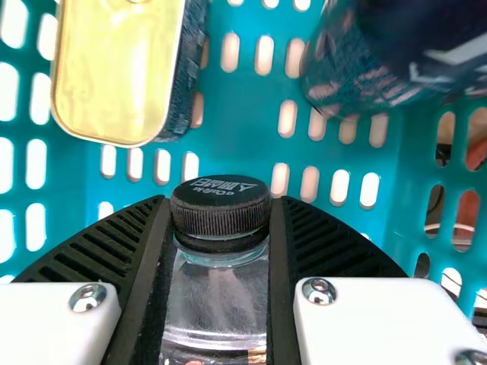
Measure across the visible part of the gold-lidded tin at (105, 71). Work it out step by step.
Actual size ≈ 6.9 cm
Edges: (51, 69), (198, 75)
Apparent size = sqrt((198 - 51)^2 + (75 - 69)^2) = 147 px
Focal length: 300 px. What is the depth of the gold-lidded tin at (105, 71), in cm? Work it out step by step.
Distance = focal length * actual size / apparent size = 300 * 6.9 / 147 = 14.1 cm
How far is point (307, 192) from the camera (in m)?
0.181
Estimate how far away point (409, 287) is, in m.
0.067
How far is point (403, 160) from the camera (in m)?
0.169
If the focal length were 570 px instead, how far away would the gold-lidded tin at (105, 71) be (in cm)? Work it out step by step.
Distance = focal length * actual size / apparent size = 570 * 6.9 / 147 = 26.8 cm
